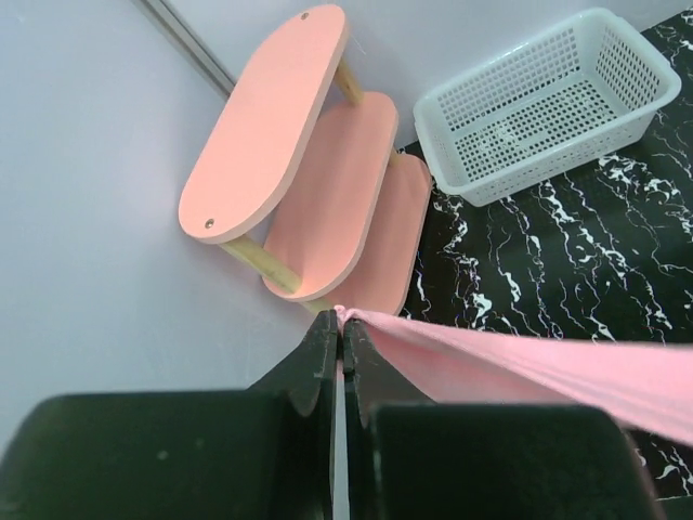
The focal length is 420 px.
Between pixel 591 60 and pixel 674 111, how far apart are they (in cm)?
16.3

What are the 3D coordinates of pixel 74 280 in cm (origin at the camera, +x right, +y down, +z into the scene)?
(-24.8, 1.4, 37.8)

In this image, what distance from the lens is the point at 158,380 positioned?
420 millimetres

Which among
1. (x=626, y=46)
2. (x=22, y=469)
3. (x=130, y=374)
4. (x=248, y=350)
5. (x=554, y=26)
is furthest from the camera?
(x=554, y=26)

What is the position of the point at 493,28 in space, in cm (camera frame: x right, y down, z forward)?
(25.0, -40.5, 72.0)

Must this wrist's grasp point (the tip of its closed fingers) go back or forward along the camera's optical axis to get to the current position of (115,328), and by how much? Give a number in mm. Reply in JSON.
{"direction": "forward", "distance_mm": 249}

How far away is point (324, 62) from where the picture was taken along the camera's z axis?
52.4cm

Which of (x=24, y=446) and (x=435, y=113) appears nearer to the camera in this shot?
(x=24, y=446)

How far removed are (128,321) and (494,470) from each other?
1.464ft

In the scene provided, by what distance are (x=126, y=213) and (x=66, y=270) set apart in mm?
101

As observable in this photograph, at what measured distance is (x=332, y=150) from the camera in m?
0.70

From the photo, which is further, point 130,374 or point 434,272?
point 434,272

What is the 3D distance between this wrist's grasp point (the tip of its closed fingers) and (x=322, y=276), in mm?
433

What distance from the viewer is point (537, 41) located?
72.8cm

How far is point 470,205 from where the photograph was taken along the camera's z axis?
2.471 ft

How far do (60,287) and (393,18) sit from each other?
623mm

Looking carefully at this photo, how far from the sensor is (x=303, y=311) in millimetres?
716

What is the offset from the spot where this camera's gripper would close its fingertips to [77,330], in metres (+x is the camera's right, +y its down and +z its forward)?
(-0.235, 0.039, 0.216)

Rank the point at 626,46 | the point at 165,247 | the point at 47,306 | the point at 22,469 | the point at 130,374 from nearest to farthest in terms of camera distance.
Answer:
the point at 22,469
the point at 47,306
the point at 130,374
the point at 165,247
the point at 626,46

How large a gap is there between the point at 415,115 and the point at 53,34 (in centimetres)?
55.1

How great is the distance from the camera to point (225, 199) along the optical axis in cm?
48.3

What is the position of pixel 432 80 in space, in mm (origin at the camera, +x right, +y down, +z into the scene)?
(159, -344, 789)

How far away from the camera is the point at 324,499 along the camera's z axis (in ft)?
0.23

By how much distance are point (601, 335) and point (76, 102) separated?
0.69 metres

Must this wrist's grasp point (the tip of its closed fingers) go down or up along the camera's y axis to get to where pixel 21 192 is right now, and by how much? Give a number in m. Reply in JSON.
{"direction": "up", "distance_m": 0.082}

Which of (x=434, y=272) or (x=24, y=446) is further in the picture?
(x=434, y=272)

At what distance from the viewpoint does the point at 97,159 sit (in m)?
0.45
